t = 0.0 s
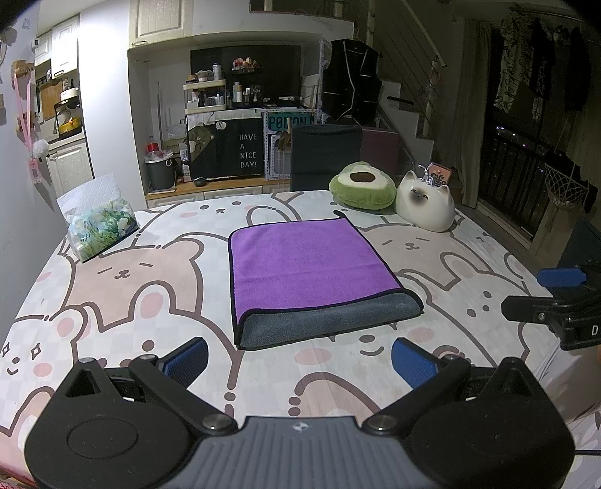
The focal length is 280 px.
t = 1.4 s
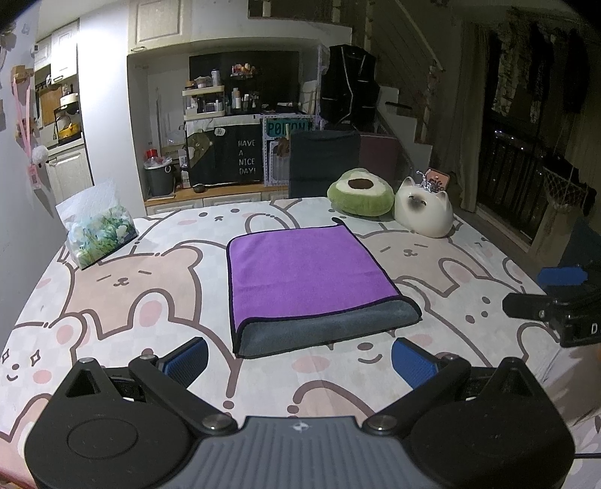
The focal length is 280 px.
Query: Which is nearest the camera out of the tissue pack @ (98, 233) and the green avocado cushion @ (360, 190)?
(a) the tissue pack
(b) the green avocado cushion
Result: a
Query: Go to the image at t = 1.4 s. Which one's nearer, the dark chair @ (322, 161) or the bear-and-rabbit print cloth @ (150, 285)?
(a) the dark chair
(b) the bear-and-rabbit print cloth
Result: b
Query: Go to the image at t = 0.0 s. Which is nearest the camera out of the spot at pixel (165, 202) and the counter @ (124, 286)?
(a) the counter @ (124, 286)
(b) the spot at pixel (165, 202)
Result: a
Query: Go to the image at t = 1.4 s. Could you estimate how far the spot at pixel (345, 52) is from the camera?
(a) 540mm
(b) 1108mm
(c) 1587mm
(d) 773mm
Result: c
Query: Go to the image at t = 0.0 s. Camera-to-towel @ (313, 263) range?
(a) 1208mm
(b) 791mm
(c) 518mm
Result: c
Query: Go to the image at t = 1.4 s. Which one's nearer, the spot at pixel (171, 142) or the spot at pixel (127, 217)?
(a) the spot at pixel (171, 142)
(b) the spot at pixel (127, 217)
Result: b
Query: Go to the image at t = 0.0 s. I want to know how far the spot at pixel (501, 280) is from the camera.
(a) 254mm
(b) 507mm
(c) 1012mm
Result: b
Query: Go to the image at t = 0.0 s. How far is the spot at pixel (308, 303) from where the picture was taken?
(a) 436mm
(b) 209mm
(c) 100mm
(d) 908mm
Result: a
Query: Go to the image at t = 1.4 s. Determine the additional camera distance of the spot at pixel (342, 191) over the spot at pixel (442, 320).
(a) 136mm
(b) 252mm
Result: b
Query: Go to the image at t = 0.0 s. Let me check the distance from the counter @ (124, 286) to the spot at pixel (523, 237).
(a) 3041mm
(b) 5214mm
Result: a
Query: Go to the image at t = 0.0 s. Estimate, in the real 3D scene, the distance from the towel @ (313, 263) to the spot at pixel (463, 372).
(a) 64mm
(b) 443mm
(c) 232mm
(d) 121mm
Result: b
